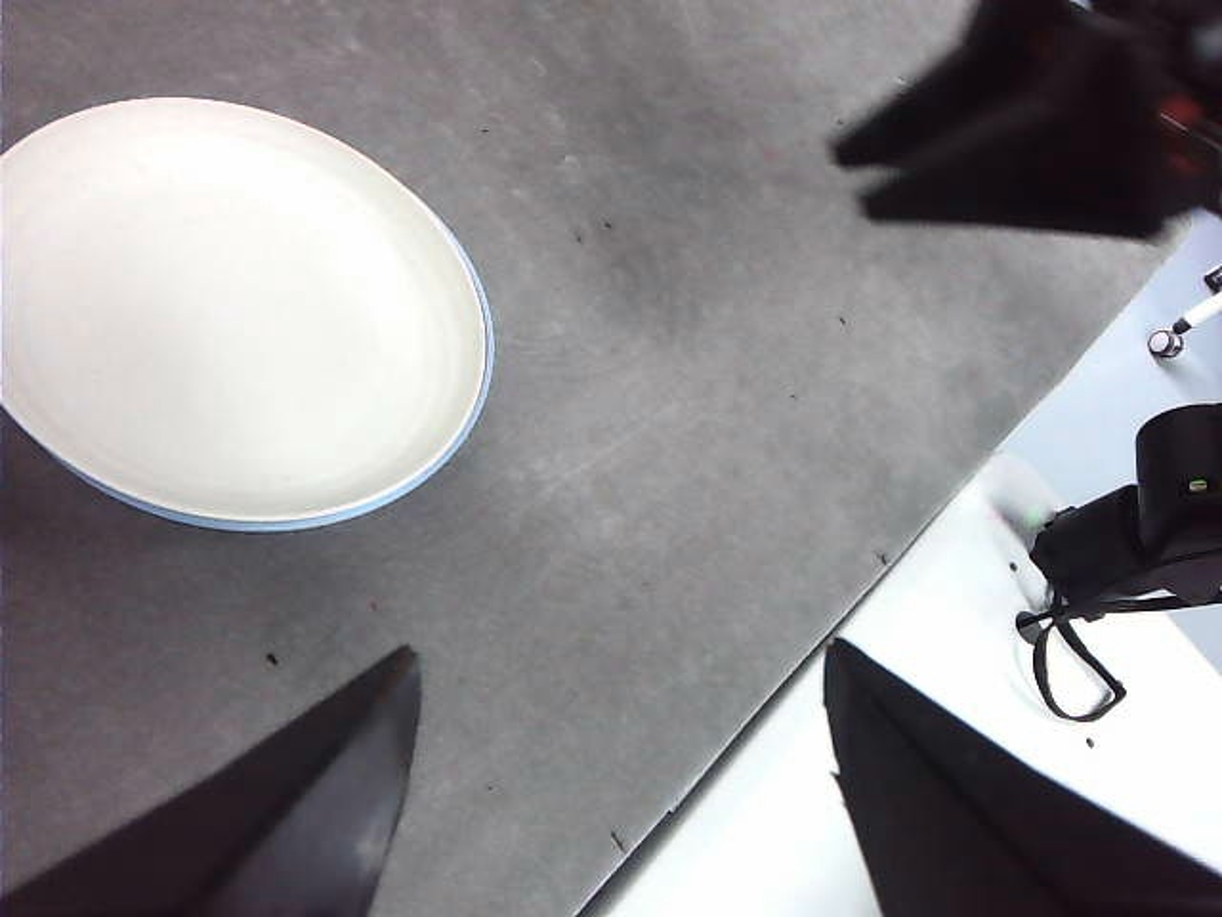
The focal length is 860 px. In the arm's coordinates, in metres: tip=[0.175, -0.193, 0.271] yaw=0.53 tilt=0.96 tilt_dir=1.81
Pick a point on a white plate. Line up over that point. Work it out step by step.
White plate: pixel (249, 339)
Spot straight below the gripper: (380, 865)
Error right in the picture ≈ -0.083 m
Error up in the picture ≈ 0.179 m
Picture right, in the arm's axes = (cos(yaw), sin(yaw)) = (cos(0.53), sin(0.53)) = (0.863, 0.506)
Picture up, in the arm's axes = (-sin(yaw), cos(yaw)) = (-0.506, 0.863)
Move = error right × picture right + error up × picture up = -0.083 × (0.863, 0.506) + 0.179 × (-0.506, 0.863) = (-0.162, 0.112) m
Target = tip + move = (0.175, -0.193) + (-0.162, 0.112) = (0.013, -0.081) m
Length of the move = √((-0.162)² + 0.112²) = 0.197 m
Lined up before moving (within 0.02 m)? 0.197 ≥ 0.02, so no
